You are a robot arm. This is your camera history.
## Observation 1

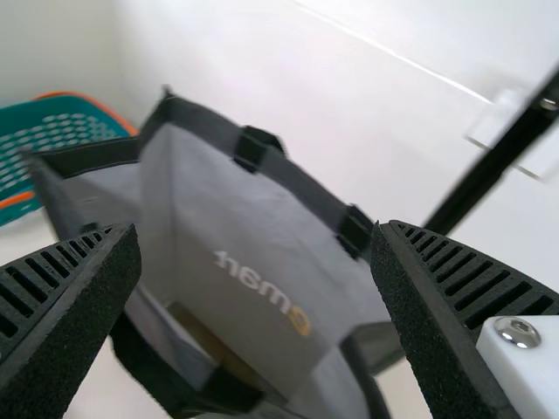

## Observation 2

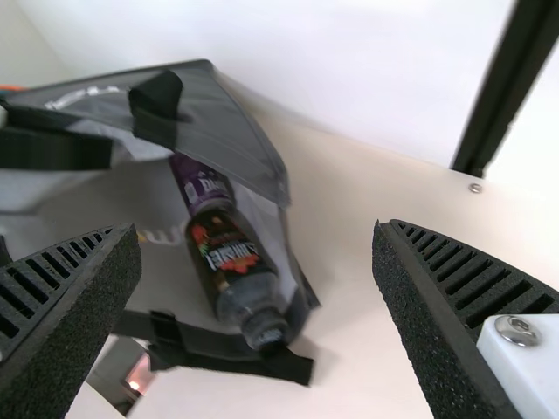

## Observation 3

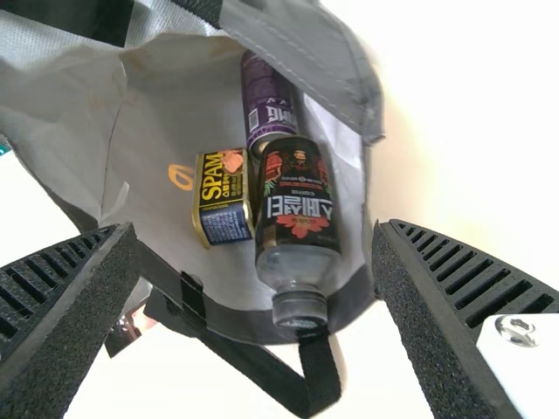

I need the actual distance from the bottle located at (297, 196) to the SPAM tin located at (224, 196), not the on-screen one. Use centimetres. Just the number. 6.7
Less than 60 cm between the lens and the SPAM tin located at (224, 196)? Yes.
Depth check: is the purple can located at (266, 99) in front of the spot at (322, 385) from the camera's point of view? No.
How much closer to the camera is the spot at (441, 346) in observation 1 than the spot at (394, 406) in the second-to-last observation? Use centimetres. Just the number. 24.8
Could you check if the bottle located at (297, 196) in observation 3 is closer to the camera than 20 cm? No.
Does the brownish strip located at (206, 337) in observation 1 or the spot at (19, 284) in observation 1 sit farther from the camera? brownish strip located at (206, 337) in observation 1
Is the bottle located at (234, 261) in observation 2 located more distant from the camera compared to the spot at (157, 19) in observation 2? No.
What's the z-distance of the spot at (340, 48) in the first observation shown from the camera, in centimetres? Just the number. 51.1
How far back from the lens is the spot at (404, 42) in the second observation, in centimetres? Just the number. 34.4
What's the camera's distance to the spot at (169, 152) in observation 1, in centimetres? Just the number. 33.0
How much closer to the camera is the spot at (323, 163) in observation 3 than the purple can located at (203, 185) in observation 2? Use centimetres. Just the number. 10.9
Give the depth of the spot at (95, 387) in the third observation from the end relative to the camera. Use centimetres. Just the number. 48.9
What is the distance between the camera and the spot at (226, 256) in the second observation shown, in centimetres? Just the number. 34.5
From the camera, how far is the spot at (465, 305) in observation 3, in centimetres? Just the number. 7.5
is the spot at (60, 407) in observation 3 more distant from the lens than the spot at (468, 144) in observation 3 No.
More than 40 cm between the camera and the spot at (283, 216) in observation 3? No.
